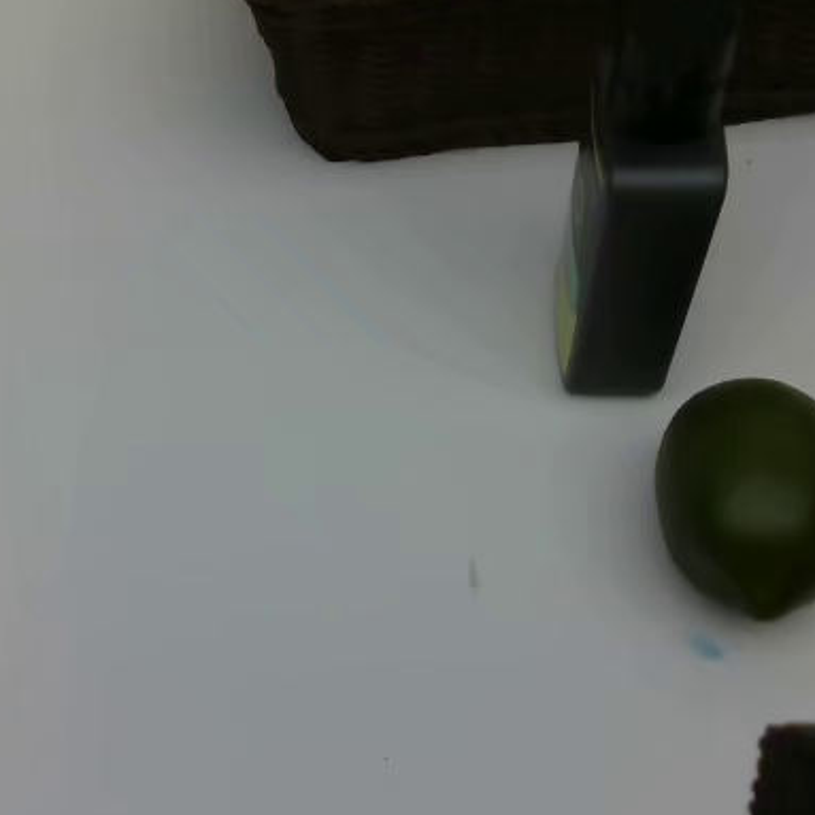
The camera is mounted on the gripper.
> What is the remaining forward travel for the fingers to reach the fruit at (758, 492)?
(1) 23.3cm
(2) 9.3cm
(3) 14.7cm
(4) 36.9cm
(1) 23.3cm
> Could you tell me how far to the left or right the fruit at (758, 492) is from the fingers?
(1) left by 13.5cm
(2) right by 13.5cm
(2) right by 13.5cm
